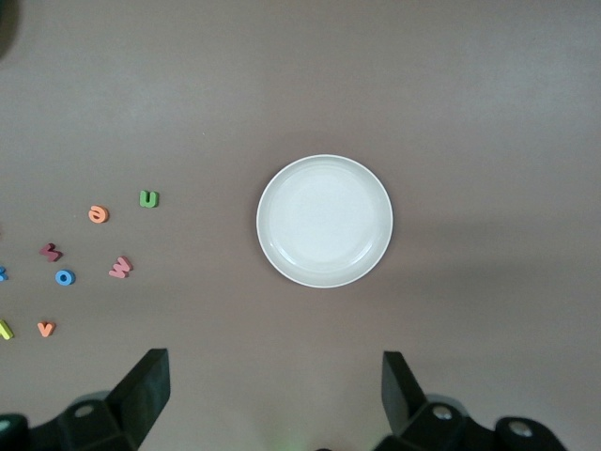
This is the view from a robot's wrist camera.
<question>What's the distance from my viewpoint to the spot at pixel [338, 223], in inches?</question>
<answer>21.6 in</answer>
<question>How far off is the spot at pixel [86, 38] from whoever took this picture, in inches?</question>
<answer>19.6 in</answer>
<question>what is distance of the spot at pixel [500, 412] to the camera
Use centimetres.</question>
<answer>62.3 cm</answer>
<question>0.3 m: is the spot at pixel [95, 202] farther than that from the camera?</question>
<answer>yep</answer>
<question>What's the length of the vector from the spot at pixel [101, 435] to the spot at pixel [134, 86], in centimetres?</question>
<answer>52.2 cm</answer>
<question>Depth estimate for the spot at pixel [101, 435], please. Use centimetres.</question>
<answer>9.5 cm</answer>
